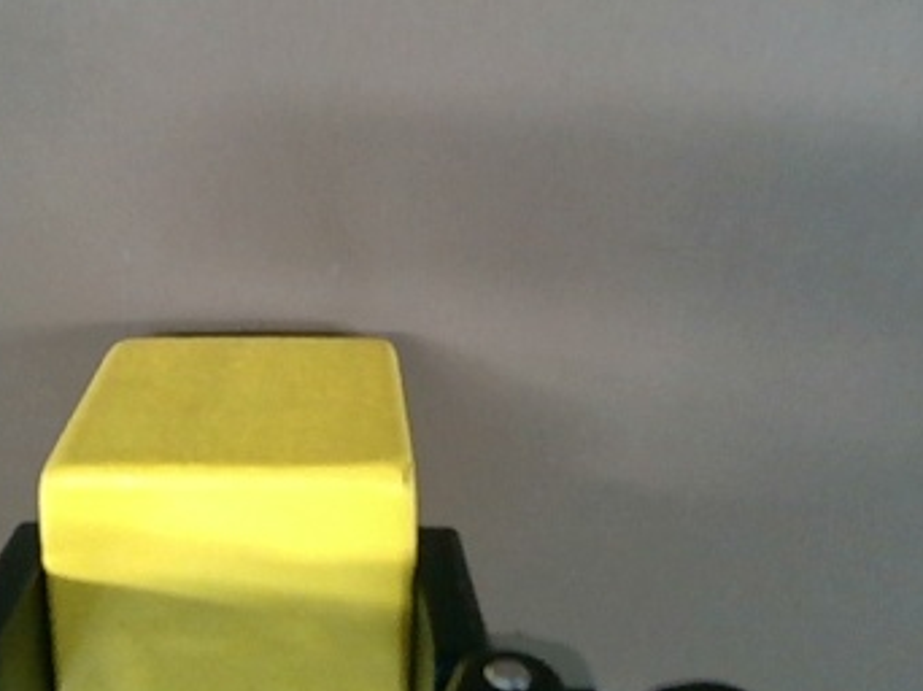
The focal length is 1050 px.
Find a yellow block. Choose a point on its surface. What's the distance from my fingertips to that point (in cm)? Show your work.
Where the fingertips would meet: at (243, 587), depth ≈ 16.4 cm
Yellow block: at (230, 511), depth ≈ 13.5 cm
Ahead = object depth − fingertip depth = 13.5 − 16.4 = -2.9 cm
Right of the fingertips ≈ 0.0 cm
Down from the fingertips ≈ -2.0 cm
Total distance = √(ahead² + right² + down²) = √((-2.9)² + 0.0² + (-2.0)²) = 3.5 cm
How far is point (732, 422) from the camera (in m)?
0.194
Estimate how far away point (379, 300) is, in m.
0.190
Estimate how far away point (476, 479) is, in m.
0.197
